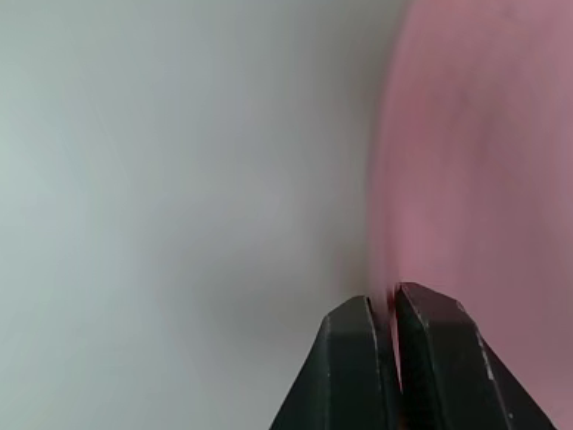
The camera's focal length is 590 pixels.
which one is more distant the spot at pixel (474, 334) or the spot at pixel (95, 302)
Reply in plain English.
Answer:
The spot at pixel (95, 302) is the farther one.
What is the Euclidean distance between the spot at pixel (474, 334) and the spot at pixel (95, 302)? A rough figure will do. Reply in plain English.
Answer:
About 9 centimeters apart.
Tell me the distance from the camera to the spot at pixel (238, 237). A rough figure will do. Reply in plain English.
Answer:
It's 14 centimeters away.
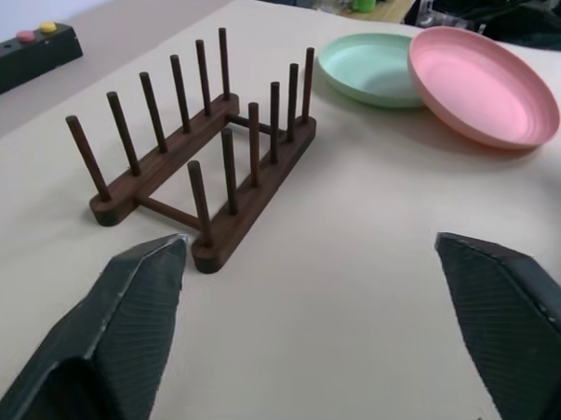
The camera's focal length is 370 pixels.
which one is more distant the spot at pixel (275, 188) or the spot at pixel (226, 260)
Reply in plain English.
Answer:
The spot at pixel (275, 188) is the farther one.
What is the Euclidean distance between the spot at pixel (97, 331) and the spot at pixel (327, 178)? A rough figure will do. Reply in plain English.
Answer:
About 31 centimeters apart.
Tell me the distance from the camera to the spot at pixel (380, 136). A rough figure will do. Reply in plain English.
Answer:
It's 41 centimeters away.
